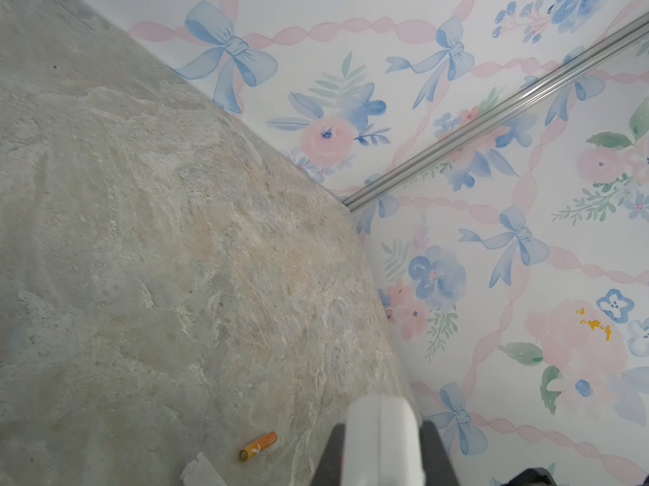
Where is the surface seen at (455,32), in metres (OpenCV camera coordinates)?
(0.248, -0.371, 0.617)

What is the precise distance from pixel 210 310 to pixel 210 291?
2.1 centimetres

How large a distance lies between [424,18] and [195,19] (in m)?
0.363

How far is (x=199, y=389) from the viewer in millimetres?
322

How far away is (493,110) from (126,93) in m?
0.767

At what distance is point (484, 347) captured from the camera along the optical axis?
729 mm

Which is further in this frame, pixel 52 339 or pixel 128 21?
pixel 128 21

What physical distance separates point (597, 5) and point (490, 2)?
0.278m

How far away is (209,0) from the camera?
1.605 feet

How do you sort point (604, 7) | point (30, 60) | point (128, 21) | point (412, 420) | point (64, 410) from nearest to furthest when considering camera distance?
point (412, 420) < point (64, 410) < point (30, 60) < point (128, 21) < point (604, 7)

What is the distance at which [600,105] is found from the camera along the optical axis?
709mm

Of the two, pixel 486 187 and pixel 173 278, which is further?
pixel 486 187

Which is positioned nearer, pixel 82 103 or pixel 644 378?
pixel 82 103

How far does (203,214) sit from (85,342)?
0.190m

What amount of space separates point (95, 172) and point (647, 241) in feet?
2.941

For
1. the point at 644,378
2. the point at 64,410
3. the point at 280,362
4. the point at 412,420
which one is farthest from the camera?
the point at 644,378

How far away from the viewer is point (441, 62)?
0.666 m

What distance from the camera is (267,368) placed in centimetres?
40.4

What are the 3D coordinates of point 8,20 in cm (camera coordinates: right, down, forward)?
(-26.0, -17.5, 34.1)

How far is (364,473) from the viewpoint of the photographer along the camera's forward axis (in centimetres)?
6.4

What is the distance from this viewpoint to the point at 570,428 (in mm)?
609

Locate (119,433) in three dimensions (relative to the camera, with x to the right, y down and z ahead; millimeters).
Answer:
(-134, 120, 258)

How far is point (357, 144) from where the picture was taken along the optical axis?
80.2 centimetres
